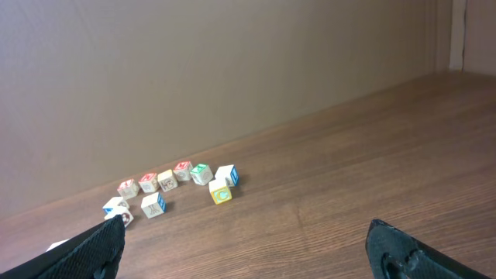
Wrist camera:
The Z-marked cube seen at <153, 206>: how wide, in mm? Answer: 39 millimeters
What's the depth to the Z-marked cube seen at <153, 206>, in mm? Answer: 444 millimeters
